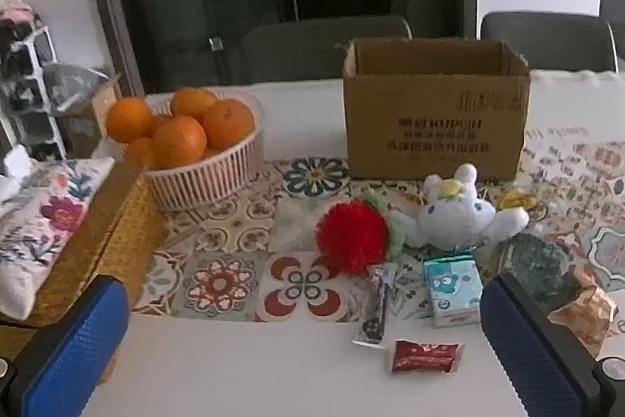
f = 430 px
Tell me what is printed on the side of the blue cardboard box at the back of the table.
The cardboard box is brown, not blue, and it has dark printed lettering on its side.
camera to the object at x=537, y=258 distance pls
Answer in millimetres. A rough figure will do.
384 millimetres
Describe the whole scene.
A table with a patterned tile-style covering holds a basket of orange fruit, an open cardboard box, a white plush toy and a fluffy red item. Several small packets lie near the front, and a woven container with a floral cloth sits on the left. Chairs stand behind the table.
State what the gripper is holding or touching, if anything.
Nothing; the gripper is open and empty.
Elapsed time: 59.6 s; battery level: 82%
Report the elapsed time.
The elapsed time is 59.6 s.
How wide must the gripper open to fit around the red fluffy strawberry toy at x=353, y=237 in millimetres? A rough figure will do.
77 millimetres
